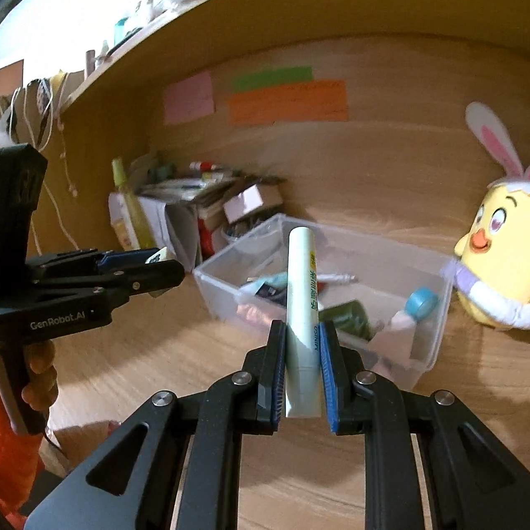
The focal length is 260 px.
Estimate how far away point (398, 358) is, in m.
0.171
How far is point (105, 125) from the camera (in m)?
0.372
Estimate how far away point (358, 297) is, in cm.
33.1
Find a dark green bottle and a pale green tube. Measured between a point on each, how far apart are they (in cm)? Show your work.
Dark green bottle: pixel (346, 318), depth ≈ 22.3 cm
Pale green tube: pixel (302, 306), depth ≈ 12.1 cm
Difference across the image ≈ 4.9 cm
Depth difference = 22.3 - 12.1 = 10.2 cm
Straight-line distance = √(difference across the image² + depth difference²) = √(4.9² + 10.2²) = 11.3 cm
